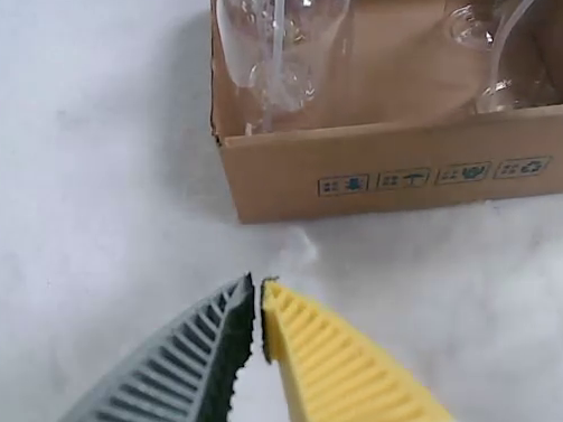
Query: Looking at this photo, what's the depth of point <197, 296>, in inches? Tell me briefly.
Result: 7.4 inches.
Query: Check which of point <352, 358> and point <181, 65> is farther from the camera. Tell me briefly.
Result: point <181, 65>
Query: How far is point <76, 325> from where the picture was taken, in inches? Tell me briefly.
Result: Point <76, 325> sits about 7.3 inches away.
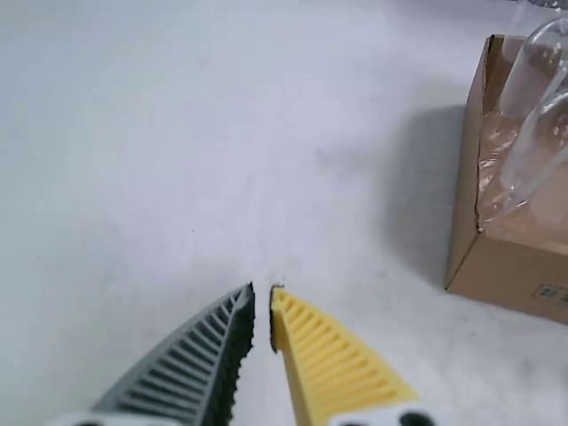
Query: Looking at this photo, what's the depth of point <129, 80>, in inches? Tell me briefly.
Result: 11.5 inches.
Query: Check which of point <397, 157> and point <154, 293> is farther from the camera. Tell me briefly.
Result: point <397, 157>
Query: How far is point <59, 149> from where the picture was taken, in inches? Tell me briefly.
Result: Point <59, 149> sits about 10.0 inches away.
